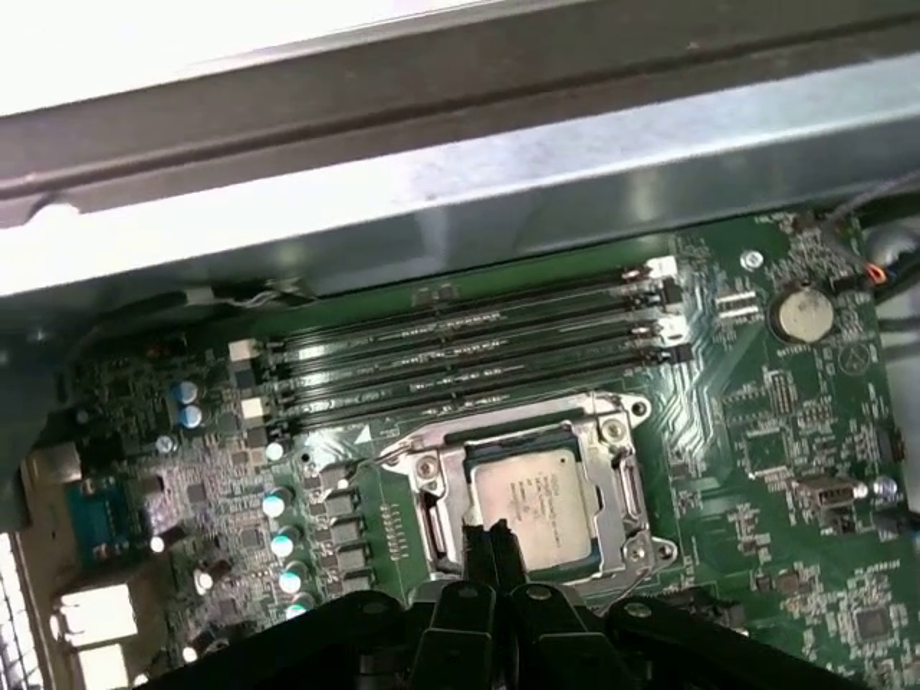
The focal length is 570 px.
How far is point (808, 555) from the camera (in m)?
0.216
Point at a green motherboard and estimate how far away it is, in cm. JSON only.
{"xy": [247, 442], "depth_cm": 19.5}
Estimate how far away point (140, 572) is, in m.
0.194
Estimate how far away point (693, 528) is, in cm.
21.5
